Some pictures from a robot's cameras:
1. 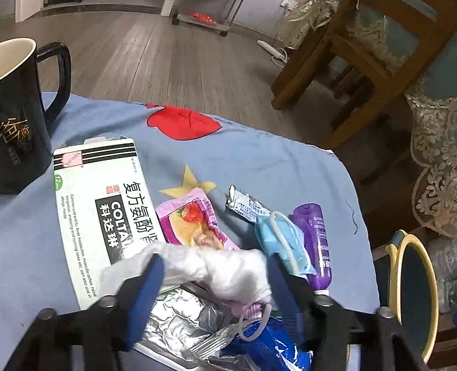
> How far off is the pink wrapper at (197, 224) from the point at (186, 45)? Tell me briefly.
Roughly 103.2 cm.
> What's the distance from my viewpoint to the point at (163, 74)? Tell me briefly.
Somewhere near 69.5 cm.
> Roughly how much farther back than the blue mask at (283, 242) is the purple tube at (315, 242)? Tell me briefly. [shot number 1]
The purple tube at (315, 242) is 4.5 cm farther back.
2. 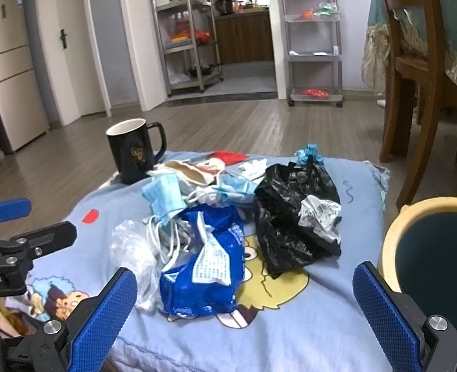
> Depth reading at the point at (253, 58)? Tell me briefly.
Looks like 335.7 cm.
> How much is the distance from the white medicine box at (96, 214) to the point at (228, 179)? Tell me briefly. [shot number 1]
Just about 13.5 cm.
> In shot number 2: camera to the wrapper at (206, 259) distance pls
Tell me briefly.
I'd estimate 25.0 cm.
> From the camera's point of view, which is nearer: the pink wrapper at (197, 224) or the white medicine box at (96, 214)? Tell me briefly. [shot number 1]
That's the white medicine box.
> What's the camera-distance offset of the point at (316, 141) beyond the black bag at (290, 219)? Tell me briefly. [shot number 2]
The point at (316, 141) is farther by 84.0 cm.
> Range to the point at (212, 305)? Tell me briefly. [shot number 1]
I'd estimate 15.0 cm.
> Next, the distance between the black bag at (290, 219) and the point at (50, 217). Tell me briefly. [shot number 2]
106.2 cm or so.
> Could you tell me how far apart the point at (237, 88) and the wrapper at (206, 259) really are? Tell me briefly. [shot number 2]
It comes to 223.6 cm.
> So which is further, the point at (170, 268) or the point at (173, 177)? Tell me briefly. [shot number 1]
The point at (173, 177), it's more distant.
